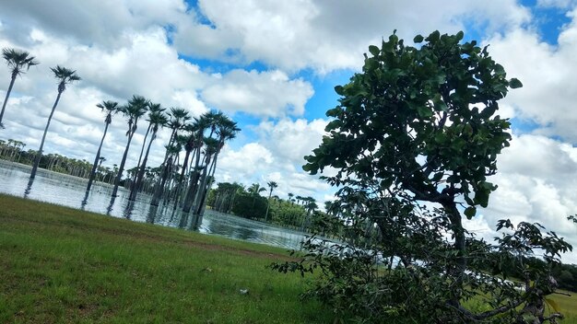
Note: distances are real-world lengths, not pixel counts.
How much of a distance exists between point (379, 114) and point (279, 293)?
19.4ft

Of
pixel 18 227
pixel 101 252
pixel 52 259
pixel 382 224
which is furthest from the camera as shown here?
pixel 18 227

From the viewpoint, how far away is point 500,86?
7652mm

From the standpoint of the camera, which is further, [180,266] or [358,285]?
[180,266]

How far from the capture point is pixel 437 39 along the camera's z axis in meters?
8.23

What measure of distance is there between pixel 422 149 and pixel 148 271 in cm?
805

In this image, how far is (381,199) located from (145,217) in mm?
38944

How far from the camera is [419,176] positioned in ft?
26.7

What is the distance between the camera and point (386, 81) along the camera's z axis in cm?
748

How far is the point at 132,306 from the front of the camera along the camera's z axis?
738cm

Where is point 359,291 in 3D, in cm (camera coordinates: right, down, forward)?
(128, 232, 683)

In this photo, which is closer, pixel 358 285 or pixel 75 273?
pixel 358 285

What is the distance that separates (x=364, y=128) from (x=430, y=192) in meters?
2.02

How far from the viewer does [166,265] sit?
12.0 m

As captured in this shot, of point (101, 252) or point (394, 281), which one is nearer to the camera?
point (394, 281)

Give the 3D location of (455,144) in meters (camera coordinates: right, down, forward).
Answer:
(2.99, -0.30, 6.82)

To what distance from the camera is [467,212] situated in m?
7.61

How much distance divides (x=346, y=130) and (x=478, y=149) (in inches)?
111

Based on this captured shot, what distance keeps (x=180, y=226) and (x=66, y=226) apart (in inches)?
816

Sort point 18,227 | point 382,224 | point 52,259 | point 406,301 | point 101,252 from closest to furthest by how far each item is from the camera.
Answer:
point 406,301, point 382,224, point 52,259, point 101,252, point 18,227

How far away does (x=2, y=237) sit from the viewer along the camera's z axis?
11453 mm

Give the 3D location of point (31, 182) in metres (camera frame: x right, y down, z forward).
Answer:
(-41.26, 3.33, 61.34)

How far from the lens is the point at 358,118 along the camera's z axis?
8.30 meters
